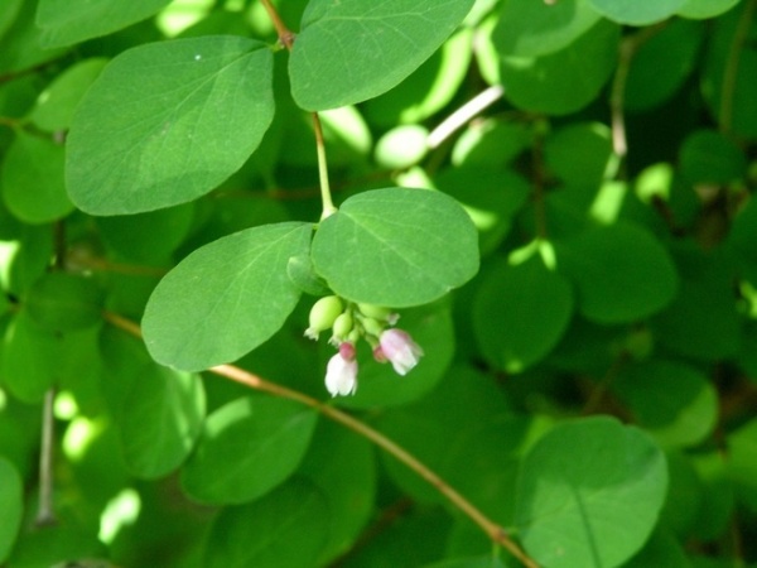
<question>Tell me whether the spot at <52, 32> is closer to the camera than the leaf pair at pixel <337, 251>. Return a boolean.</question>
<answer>false</answer>
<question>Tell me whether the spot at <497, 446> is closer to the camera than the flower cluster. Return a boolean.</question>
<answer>false</answer>
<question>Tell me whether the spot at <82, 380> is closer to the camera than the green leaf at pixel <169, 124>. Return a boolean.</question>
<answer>false</answer>
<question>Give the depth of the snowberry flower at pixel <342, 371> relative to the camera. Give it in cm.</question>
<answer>roughly 21.4 cm</answer>
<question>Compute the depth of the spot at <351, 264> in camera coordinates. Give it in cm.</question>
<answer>roughly 19.8 cm</answer>
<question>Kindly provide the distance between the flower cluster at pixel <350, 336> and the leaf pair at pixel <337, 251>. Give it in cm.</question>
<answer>roughly 1.7 cm</answer>
